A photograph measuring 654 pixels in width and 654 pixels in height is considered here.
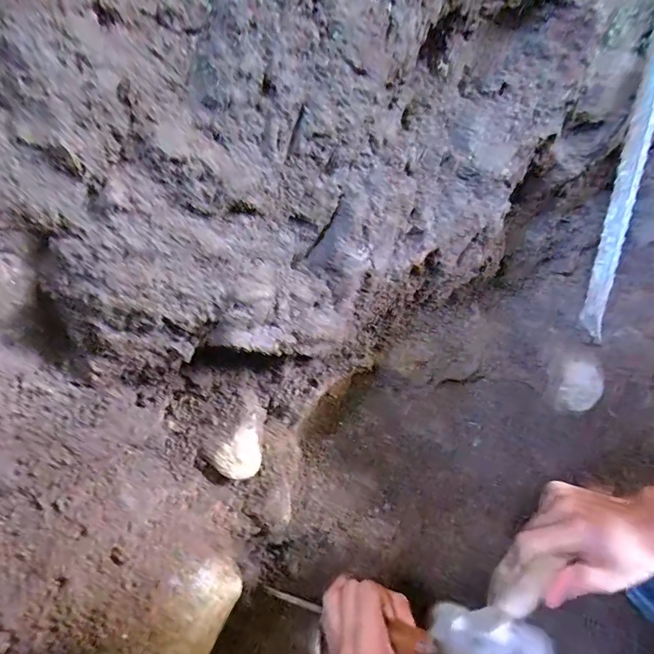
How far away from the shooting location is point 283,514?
436 millimetres

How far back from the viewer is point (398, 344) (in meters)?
0.55

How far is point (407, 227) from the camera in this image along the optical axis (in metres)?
0.42

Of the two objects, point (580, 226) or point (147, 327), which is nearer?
point (147, 327)

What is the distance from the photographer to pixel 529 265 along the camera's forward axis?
0.65m

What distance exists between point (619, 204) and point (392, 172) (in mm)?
357

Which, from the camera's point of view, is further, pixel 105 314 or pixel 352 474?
pixel 352 474

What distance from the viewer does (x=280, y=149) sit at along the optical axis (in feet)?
1.02

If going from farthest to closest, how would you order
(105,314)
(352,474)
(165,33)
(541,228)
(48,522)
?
(541,228) → (352,474) → (48,522) → (105,314) → (165,33)

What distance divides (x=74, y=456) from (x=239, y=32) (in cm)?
35.5

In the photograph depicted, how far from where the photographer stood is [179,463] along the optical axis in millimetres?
403

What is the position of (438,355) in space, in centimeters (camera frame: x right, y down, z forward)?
(14.8, 3.8, 57.0)

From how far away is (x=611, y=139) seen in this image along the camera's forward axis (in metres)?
0.54

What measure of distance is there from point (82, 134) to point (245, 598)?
0.46 metres

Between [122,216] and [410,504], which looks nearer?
[122,216]

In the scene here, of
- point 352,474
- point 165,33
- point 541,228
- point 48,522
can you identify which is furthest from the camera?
point 541,228

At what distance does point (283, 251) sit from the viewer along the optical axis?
371mm

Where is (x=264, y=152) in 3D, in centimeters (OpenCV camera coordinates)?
(-4.4, -12.4, 30.5)

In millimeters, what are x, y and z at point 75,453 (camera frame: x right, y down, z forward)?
(-218, 110, 371)

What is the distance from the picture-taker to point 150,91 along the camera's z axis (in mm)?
268

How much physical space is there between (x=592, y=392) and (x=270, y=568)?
48.4cm

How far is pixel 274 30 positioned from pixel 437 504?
536 mm

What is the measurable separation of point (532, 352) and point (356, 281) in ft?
1.19
